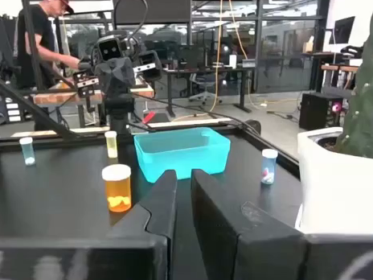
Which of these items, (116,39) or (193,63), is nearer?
(116,39)

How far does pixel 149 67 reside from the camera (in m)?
0.550

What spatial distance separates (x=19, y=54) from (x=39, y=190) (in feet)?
5.188

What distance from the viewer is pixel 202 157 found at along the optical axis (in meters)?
0.524

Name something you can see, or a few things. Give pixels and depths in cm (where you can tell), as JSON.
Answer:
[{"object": "orange bottle", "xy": [118, 186], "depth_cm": 39.8}, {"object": "person", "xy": [45, 35]}]

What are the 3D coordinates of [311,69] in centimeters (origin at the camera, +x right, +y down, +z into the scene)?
(232.3, -131.6, 510.2)

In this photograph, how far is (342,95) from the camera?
10.623 feet

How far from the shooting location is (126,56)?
53.9 centimetres

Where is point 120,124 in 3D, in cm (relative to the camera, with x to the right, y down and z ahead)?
(-18.8, -4.4, 73.0)

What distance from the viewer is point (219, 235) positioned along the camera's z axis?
74 mm

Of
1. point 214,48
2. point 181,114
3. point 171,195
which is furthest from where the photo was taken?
point 214,48

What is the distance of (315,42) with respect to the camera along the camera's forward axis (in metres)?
4.456

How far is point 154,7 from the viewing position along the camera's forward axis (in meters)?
4.249

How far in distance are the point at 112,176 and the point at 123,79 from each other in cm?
21.7

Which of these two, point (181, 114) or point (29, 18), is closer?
point (29, 18)

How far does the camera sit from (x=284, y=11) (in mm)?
4738

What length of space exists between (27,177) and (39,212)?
6.15 inches

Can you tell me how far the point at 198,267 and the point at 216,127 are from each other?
560mm
